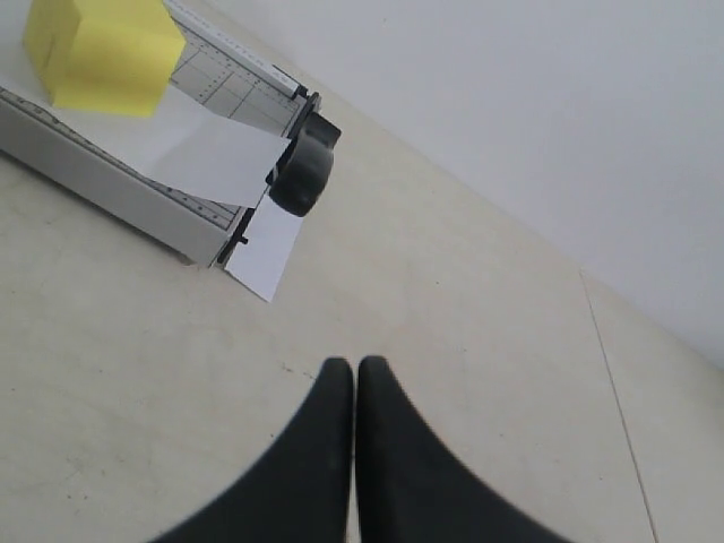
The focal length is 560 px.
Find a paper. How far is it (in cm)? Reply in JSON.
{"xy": [207, 155], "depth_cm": 36.5}
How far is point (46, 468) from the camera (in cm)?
23.4
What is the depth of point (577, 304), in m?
0.637
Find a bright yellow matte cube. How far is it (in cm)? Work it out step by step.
Position in the image: (104, 55)
Endpoints: (31, 58), (179, 58)
Size in the image = 179 − 31 = 148 px
Actual size ≈ 8.4 cm
Depth = focal length × actual size / size in the image = 560 × 8.4 / 148 = 31.8 cm
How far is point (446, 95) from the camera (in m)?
0.626
